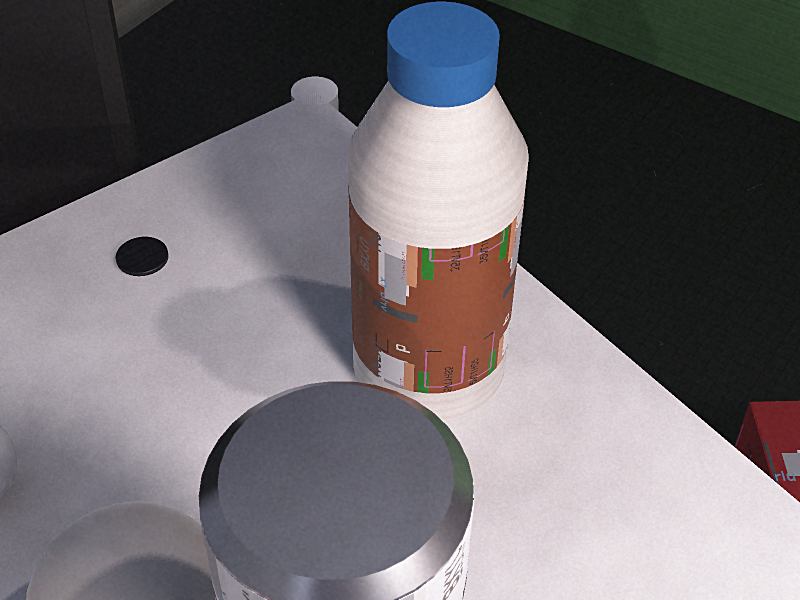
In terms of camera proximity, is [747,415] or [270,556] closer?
[270,556]

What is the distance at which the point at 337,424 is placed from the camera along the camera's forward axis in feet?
0.810

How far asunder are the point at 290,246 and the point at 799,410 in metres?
0.303

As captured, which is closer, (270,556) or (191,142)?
(270,556)

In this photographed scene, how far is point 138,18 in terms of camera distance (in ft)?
4.211

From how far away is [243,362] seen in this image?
1.418ft

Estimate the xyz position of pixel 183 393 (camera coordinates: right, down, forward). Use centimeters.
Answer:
(-7.3, 3.2, 42.3)

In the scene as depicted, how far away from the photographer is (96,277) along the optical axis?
0.459 m

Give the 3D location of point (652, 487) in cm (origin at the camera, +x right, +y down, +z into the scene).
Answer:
(8.0, 6.0, 39.9)

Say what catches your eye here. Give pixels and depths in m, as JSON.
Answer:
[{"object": "coin", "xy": [142, 256], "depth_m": 0.464}]

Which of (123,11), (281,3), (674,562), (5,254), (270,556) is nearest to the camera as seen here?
(270,556)

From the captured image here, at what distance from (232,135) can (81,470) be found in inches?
6.71

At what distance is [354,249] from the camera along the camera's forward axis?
38.1 centimetres

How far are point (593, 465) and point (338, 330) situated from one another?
0.335 ft

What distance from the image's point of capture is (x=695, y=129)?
40.71 inches

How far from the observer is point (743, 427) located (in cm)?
65.0

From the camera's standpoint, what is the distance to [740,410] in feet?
2.737

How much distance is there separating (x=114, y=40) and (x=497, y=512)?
0.797 ft
